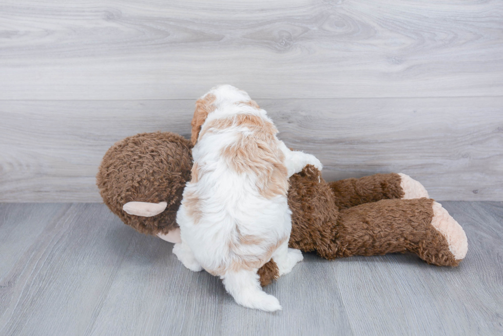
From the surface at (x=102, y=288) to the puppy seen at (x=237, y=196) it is twenty-six centimetres.
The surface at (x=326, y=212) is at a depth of seventy centimetres.
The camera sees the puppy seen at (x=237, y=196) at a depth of fifty-eight centimetres.
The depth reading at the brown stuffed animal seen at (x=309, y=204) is seventy centimetres.
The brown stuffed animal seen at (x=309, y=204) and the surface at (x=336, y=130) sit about eighteen centimetres from each other.
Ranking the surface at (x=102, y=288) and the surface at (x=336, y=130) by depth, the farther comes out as the surface at (x=336, y=130).
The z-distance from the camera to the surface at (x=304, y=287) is sixty-five centimetres.
